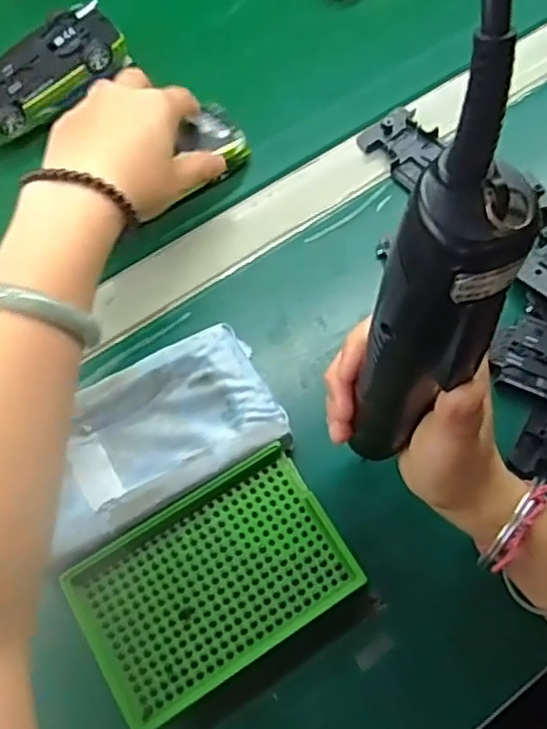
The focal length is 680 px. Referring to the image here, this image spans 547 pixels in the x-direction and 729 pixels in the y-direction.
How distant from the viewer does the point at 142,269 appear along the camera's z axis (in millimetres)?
457

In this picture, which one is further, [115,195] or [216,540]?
[216,540]

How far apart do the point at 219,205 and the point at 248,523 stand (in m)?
0.226

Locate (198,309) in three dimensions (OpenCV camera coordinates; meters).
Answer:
(-0.049, -0.036, 0.445)

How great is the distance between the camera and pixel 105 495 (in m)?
0.382

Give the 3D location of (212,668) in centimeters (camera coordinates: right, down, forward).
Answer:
(-3.2, 15.8, 35.9)

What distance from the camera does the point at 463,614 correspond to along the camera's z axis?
0.371 m

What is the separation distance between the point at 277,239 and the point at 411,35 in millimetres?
224

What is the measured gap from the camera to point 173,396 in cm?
40.4

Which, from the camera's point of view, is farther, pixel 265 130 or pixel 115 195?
pixel 265 130

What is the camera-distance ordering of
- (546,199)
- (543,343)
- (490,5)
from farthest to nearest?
(546,199)
(543,343)
(490,5)

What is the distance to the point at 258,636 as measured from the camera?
36.4cm

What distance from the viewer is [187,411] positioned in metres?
0.405

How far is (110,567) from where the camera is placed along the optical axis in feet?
1.232

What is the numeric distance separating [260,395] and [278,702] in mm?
164

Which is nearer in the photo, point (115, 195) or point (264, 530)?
point (115, 195)

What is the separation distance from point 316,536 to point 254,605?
0.049 meters

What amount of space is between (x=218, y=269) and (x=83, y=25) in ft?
0.686

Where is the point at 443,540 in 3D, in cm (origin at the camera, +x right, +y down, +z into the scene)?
(9.6, 10.0, 38.4)

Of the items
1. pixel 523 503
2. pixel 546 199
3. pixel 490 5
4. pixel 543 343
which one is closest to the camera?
pixel 490 5

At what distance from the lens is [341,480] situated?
1.310 ft

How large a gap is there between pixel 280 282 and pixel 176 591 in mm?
200

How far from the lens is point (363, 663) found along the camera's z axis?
0.372 meters
